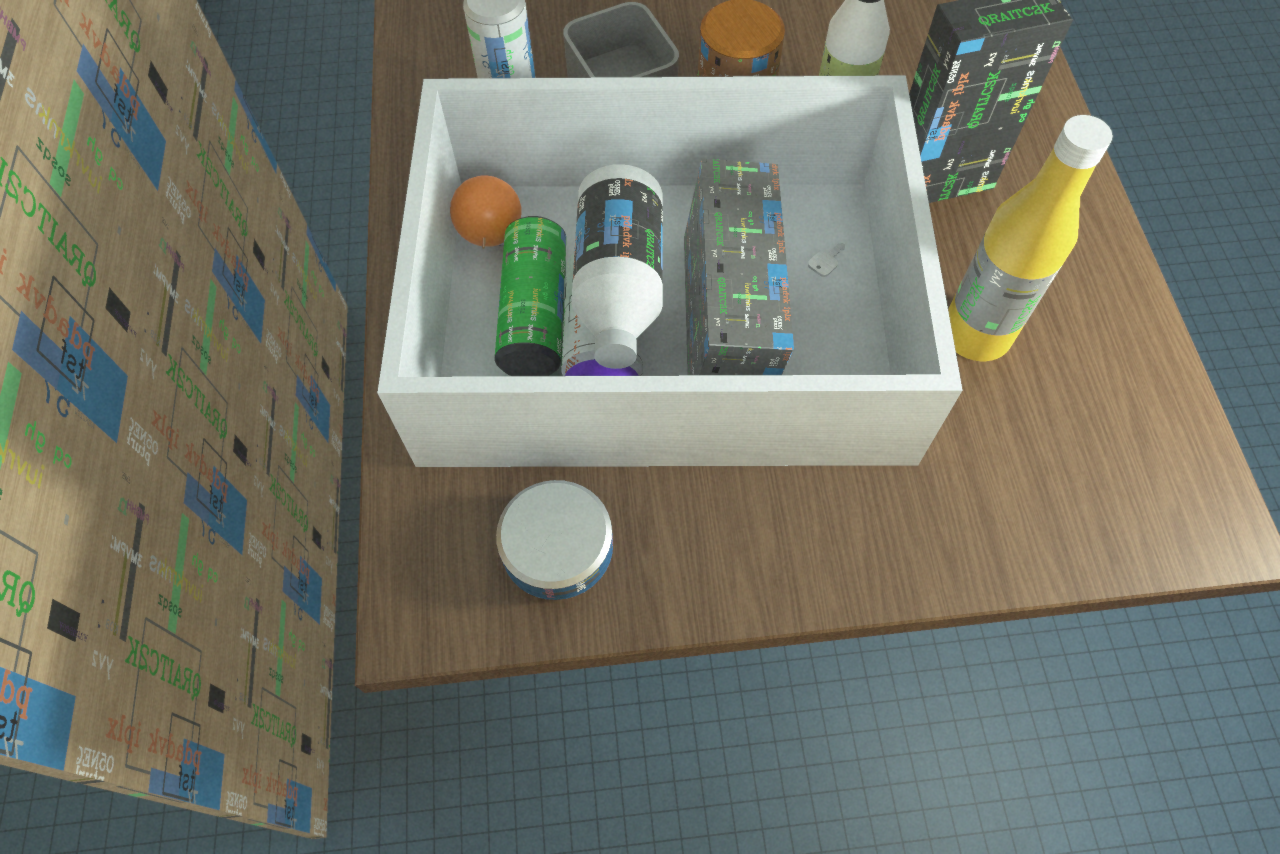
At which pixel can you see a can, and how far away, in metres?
(555, 539), 0.689 metres

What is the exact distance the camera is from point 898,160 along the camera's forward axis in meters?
0.761

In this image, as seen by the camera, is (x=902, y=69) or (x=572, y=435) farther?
(x=902, y=69)

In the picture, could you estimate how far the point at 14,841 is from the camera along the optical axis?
4.653 feet

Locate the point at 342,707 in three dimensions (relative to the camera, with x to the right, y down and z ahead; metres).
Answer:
(-0.472, 0.445, 1.505)

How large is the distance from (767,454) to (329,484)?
1.086 meters

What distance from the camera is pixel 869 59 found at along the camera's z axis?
817 millimetres

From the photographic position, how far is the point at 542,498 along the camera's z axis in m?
0.705

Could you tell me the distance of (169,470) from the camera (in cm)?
102.7

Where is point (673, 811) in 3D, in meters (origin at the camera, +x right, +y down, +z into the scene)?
(0.051, 0.580, 1.429)

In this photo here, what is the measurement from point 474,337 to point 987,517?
442mm

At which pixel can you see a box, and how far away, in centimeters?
[980,87], 75.5 centimeters

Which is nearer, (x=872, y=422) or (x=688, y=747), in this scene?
(x=872, y=422)

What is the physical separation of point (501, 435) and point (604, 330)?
0.372 ft

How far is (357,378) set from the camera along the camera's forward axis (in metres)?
1.784

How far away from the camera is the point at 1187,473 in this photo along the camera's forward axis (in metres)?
0.747

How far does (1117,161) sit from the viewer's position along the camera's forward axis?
2014 mm

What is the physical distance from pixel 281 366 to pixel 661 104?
86.5 cm

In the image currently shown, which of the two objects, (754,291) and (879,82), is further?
(879,82)
